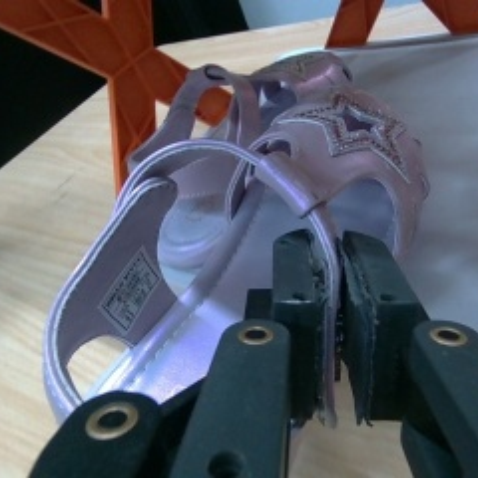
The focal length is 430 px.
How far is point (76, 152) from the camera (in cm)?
43.6
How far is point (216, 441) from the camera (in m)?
0.049
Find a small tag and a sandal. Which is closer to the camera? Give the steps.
Small tag: pixel (132, 289), depth ≈ 15.4 cm
Sandal: pixel (333, 164), depth ≈ 13.0 cm
Depths: 13.0 < 15.4
Closer: sandal
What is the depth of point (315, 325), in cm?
7.7
